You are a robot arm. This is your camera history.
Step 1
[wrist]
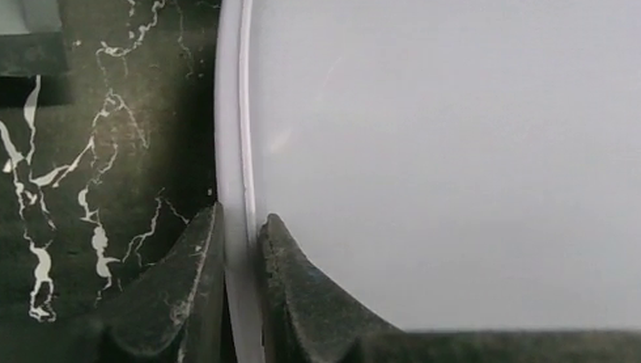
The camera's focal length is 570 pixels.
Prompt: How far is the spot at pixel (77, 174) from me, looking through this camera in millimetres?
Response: 314

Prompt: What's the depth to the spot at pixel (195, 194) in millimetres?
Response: 338

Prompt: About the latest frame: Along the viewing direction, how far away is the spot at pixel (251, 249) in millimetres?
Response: 143

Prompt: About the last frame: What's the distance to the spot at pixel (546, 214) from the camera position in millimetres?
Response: 142

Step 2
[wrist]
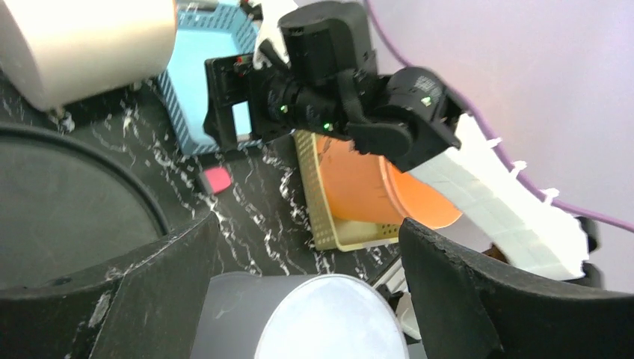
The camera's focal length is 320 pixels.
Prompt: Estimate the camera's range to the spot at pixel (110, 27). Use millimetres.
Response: 361

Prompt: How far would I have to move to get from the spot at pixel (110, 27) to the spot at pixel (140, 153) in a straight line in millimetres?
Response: 219

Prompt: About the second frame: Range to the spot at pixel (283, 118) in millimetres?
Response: 337

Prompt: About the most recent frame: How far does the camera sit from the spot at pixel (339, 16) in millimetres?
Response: 237

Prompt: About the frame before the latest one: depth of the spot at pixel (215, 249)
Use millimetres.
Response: 122

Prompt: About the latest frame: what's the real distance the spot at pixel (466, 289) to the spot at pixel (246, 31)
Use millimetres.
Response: 714

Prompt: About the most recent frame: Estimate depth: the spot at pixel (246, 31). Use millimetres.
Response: 681

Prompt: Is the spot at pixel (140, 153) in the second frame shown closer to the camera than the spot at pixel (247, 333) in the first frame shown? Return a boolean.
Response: false

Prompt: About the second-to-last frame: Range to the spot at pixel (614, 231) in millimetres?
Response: 140

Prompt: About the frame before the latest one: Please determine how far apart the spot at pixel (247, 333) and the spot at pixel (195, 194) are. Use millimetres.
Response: 206

